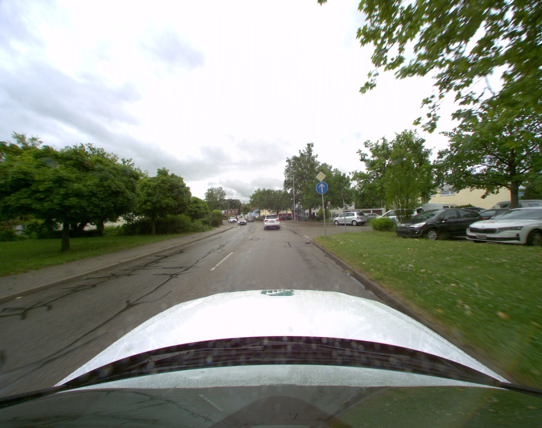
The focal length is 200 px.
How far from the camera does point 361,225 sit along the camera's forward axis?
911 inches

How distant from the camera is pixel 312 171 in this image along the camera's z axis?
122ft

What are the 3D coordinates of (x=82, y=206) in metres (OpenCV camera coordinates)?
(-8.11, -0.27, 8.58)

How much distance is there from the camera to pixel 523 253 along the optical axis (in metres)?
4.63

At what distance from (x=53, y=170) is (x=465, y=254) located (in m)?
14.1

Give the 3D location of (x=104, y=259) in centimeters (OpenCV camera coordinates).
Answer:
(-672, 181, 799)

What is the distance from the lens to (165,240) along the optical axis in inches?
563

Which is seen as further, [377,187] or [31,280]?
[377,187]

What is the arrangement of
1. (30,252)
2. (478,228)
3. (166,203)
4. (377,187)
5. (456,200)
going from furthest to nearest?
(456,200)
(377,187)
(166,203)
(30,252)
(478,228)

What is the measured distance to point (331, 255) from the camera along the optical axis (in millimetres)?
6925

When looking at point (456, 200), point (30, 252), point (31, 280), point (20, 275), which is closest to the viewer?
point (31, 280)

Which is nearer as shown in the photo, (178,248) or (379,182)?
(178,248)

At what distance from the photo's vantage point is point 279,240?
12168mm

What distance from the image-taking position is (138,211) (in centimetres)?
1436

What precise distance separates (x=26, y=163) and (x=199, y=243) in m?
7.81

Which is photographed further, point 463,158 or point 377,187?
point 377,187

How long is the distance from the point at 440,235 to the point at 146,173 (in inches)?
840

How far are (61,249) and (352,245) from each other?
13.7 meters

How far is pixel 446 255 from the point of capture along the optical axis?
5161 mm

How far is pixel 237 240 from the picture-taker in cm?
1331

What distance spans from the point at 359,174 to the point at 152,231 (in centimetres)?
2413

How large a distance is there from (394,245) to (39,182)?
13.4 meters

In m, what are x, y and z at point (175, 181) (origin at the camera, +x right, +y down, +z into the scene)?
(-7.68, -2.35, 15.61)
